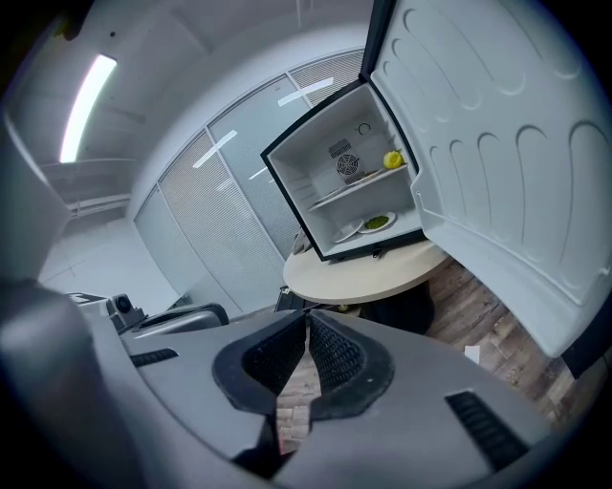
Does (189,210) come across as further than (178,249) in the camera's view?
No

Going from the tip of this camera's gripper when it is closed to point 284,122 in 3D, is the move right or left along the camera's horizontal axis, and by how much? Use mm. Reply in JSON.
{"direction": "left", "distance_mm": 231}

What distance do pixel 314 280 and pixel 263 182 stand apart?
4.213 ft

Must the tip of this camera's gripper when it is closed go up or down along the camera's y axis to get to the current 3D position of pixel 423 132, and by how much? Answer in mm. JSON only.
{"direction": "up", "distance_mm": 254}

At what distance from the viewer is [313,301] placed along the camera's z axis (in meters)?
0.445

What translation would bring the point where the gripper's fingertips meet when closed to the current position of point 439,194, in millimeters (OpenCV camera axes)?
(286, -153, 128)

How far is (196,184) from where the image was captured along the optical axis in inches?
57.84

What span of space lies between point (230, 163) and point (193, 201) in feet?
2.340

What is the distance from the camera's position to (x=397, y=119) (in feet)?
0.712

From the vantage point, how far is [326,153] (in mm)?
546

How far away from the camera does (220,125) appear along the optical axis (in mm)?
1256

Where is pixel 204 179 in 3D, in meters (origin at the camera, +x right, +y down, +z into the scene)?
(-1.246, -0.757, 1.445)

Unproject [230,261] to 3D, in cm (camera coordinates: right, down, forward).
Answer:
(-99.1, 25.4, 173.3)

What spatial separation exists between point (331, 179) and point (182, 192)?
6.633 feet

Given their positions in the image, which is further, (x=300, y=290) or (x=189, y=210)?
(x=189, y=210)

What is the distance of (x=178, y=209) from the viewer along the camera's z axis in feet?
5.178

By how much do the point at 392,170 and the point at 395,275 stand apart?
0.293 m

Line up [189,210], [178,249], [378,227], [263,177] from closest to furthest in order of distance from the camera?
[378,227], [263,177], [189,210], [178,249]

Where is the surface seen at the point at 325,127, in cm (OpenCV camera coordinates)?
(6.2, -38.9, 41.5)

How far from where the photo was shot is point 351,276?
43.1cm

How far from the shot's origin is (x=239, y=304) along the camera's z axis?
1939mm

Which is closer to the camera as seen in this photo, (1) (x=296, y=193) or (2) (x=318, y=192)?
(1) (x=296, y=193)

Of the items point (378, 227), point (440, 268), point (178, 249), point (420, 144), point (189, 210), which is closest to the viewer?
point (420, 144)

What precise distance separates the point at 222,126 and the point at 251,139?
1.507 ft

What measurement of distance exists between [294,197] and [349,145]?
1.012 ft

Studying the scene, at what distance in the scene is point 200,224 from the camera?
161.8 cm

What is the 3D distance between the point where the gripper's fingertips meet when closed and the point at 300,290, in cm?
42.0
